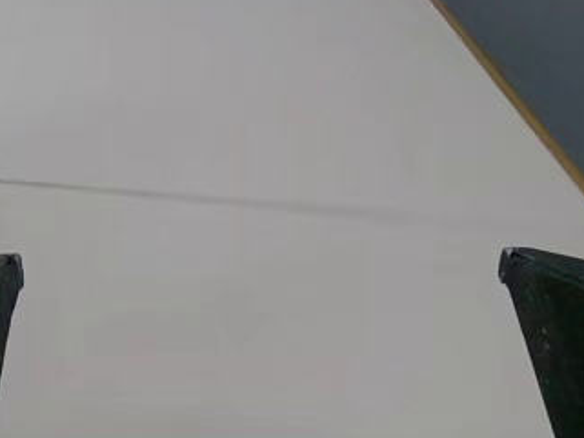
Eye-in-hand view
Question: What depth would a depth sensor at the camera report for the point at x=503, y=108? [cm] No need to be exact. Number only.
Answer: 38

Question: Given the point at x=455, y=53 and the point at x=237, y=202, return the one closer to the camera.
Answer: point at x=237, y=202

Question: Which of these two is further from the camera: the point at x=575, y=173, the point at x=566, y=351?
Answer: point at x=575, y=173

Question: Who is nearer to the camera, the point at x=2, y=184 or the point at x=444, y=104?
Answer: point at x=2, y=184

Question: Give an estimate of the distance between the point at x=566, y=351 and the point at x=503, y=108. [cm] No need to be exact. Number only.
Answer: 30

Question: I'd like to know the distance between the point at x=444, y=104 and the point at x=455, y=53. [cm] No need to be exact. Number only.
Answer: 7

